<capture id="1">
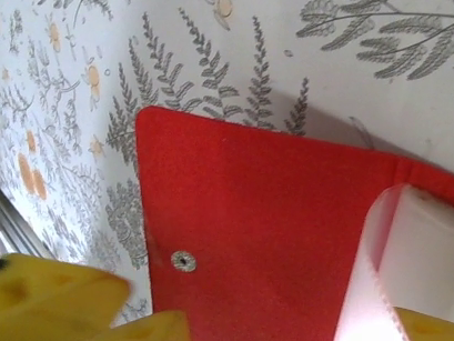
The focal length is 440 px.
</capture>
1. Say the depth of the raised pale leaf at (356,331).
Around 12.2 centimeters.
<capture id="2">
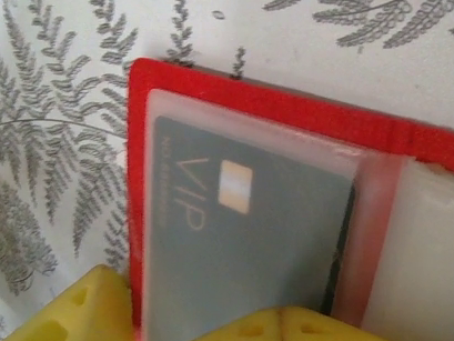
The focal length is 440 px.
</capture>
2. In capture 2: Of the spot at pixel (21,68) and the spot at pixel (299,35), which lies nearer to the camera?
The spot at pixel (299,35).
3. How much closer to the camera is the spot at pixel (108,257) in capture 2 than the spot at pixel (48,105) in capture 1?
17.3 centimeters.
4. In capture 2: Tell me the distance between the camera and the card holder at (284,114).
Around 8.9 centimeters.
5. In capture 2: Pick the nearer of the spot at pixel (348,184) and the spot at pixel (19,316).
The spot at pixel (348,184).
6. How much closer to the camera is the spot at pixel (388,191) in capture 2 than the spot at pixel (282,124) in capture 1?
6.3 centimeters.
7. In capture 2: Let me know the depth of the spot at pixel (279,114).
Around 9.0 centimeters.
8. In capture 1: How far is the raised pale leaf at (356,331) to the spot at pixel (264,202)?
Around 4.7 centimeters.
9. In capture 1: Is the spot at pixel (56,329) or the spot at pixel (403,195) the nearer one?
The spot at pixel (403,195).
